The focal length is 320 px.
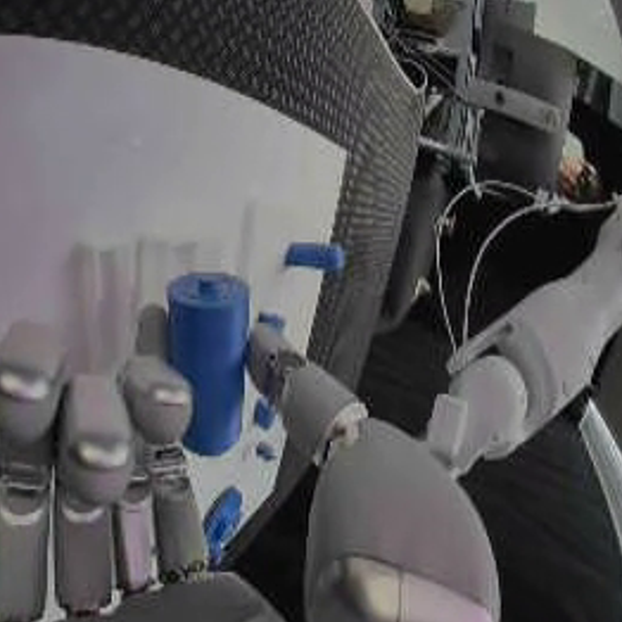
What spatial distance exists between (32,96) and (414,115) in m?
0.626

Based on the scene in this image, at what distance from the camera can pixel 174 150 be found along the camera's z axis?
0.471 ft

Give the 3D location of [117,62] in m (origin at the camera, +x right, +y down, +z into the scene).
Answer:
(-0.071, -0.088, 0.105)

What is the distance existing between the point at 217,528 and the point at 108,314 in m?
0.236

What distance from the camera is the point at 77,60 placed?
89mm

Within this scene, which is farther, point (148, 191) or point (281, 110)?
point (281, 110)

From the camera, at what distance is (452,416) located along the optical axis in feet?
1.056

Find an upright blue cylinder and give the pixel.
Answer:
(212, 362)

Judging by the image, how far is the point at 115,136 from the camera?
11.2 cm

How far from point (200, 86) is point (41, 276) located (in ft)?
0.357

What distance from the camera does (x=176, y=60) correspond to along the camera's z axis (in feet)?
0.436

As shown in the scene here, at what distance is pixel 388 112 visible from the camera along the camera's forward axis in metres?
0.445

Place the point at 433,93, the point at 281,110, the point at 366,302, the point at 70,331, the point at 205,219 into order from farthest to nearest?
the point at 433,93 → the point at 366,302 → the point at 281,110 → the point at 205,219 → the point at 70,331

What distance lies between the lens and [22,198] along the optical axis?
0.081 m

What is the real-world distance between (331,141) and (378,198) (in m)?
0.210

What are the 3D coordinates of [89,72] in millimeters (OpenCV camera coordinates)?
(-77, -81, 94)

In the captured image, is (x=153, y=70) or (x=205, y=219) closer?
(x=153, y=70)

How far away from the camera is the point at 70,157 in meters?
0.096
